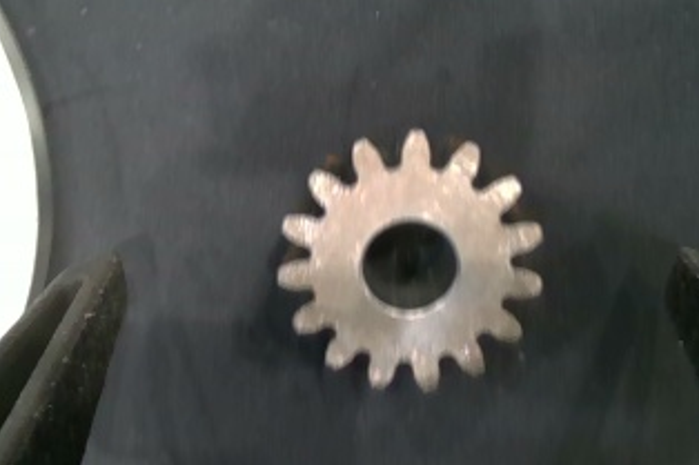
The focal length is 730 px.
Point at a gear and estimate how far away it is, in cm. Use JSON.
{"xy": [421, 196], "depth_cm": 11.1}
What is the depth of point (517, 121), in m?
0.130
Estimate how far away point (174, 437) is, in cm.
15.5
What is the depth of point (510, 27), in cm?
12.5
